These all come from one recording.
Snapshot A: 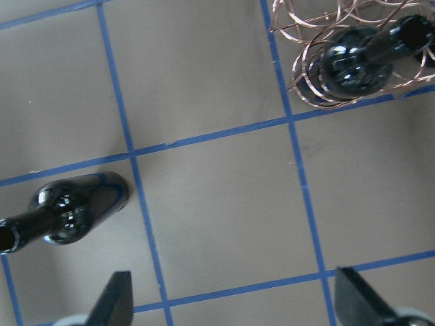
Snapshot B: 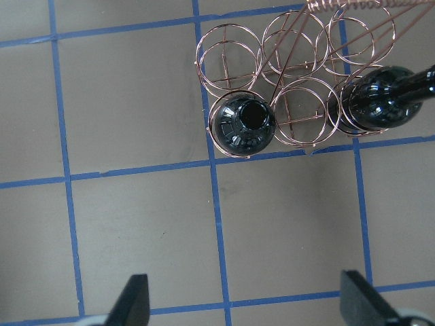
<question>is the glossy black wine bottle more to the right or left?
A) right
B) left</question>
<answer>A</answer>
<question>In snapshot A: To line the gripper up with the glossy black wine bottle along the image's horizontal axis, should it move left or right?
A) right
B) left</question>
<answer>B</answer>
